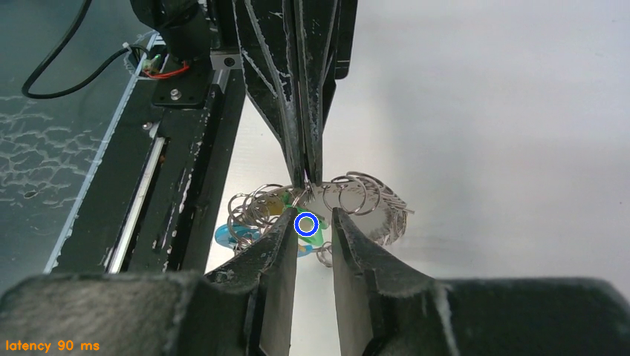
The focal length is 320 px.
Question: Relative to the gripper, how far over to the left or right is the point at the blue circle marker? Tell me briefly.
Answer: Probably 0.004 meters to the left.

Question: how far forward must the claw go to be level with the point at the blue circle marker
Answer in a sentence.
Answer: It's 0.006 meters.

